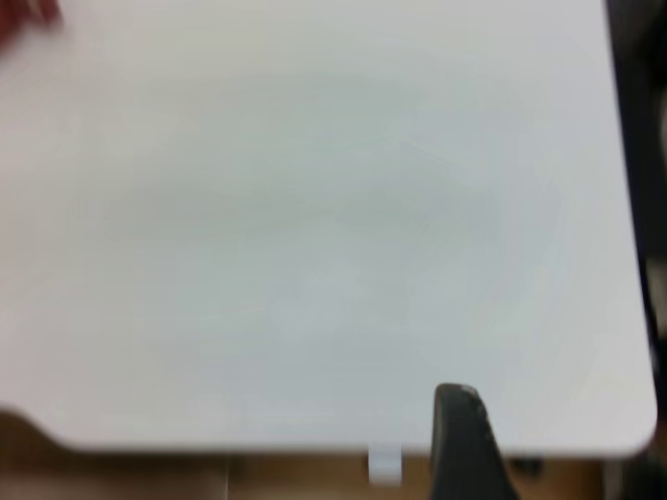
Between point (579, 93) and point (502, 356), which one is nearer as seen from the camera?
point (502, 356)

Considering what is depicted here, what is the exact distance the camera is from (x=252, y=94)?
510 mm

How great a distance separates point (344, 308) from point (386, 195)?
3.74 inches

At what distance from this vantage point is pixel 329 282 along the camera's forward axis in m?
0.468

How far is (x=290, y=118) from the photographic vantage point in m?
0.505

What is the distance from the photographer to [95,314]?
18.14 inches

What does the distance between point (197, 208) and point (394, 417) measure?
212mm

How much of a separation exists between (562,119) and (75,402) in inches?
16.60

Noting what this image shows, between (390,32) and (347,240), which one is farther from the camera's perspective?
(390,32)

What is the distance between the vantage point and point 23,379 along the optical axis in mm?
447

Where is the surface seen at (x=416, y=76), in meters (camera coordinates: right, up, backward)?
(0.072, 0.145, -0.516)

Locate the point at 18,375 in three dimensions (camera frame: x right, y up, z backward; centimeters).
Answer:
(-21.7, -8.4, -44.8)

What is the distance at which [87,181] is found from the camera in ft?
1.606

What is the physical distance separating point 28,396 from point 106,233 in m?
0.126

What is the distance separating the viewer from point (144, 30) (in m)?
0.524

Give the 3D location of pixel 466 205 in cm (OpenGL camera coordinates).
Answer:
(10.6, 3.8, -48.6)

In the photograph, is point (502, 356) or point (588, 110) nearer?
point (502, 356)

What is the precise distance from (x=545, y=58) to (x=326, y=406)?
12.96 inches

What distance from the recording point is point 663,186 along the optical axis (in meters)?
0.785

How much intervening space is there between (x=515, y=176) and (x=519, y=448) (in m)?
0.202

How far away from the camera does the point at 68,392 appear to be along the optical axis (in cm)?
44.5
